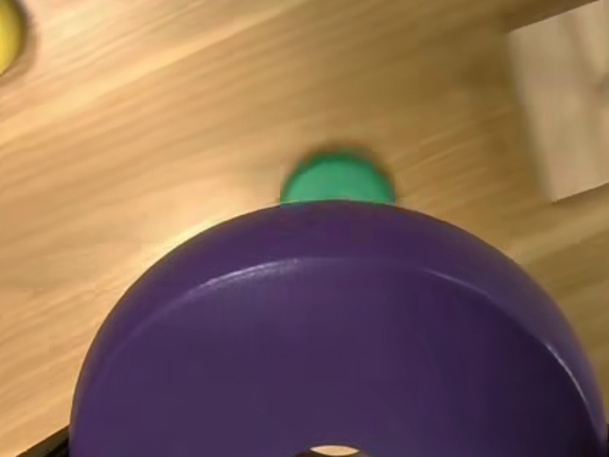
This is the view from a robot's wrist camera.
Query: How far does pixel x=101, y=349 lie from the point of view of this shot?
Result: Roughly 7.5 centimetres
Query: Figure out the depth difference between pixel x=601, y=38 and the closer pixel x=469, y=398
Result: Roughly 19.1 centimetres
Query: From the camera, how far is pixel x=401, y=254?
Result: Roughly 6.8 centimetres
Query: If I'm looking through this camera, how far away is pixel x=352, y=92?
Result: Roughly 28.7 centimetres
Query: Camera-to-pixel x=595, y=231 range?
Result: Roughly 29.6 centimetres
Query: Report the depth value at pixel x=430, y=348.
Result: Roughly 6.9 centimetres
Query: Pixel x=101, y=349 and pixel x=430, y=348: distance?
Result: Roughly 4.3 centimetres
